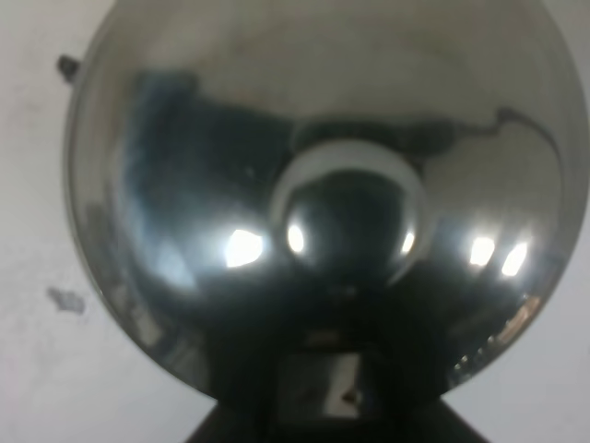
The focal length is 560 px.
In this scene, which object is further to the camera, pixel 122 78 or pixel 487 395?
pixel 487 395

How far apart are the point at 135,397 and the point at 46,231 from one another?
0.212 ft

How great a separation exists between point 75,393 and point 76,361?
13 millimetres

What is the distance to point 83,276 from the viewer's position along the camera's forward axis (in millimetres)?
184

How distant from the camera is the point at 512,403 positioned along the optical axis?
7.90 inches

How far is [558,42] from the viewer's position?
16.8cm

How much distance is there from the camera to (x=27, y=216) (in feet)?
0.586

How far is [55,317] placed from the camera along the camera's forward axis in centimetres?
18.8

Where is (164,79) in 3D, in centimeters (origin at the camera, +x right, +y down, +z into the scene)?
(-3.7, -4.0, 15.7)

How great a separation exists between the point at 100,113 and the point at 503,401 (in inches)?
6.48

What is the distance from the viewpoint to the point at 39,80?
16.7 cm

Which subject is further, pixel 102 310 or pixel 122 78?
pixel 102 310

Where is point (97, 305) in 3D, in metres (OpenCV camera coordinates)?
(-0.066, 0.027, 0.187)

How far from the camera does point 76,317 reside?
0.188 metres

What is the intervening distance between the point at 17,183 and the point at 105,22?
5.7cm

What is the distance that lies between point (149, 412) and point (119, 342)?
0.028 m

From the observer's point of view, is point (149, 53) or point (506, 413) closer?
point (149, 53)

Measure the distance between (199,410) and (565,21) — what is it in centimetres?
17.2

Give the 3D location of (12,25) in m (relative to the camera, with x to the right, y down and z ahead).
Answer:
(-0.082, -0.057, 0.163)

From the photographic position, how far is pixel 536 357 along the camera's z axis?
0.196m

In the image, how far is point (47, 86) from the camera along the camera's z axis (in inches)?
6.60
